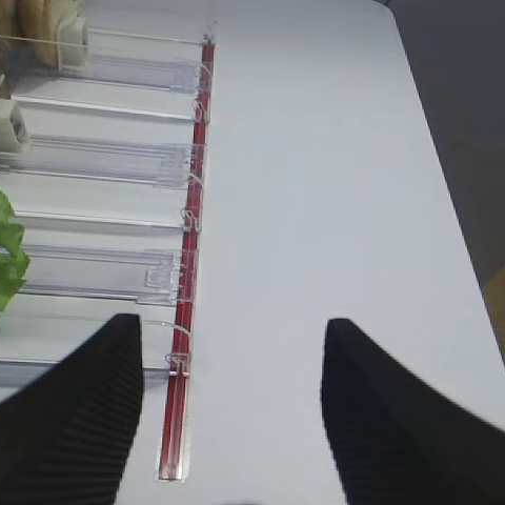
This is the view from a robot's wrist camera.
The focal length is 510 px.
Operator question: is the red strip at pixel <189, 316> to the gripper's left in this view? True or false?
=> true
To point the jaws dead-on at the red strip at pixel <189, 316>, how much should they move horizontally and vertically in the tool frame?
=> left 3.0 centimetres / down 9.6 centimetres
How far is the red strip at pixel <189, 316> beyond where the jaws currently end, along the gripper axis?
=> 17.6 centimetres
